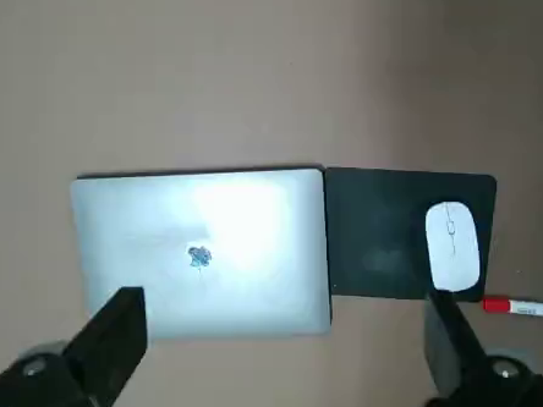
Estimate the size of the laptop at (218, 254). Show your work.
True span ≈ 30.1 cm
Edges: (82, 261), (325, 250)
Apparent span = √((325 − 82)² + (261 − 250)²) = 243 px
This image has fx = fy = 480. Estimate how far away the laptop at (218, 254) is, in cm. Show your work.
Depth = focal length × true span ÷ apparent span = 480 × 30.1 ÷ 243 = 59.5 cm
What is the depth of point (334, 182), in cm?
56.7
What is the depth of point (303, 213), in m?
0.565
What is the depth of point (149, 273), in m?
0.583
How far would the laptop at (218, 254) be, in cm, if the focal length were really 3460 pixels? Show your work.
Depth = focal length × true span ÷ apparent span = 3460 × 30.1 ÷ 243 = 428.6 cm
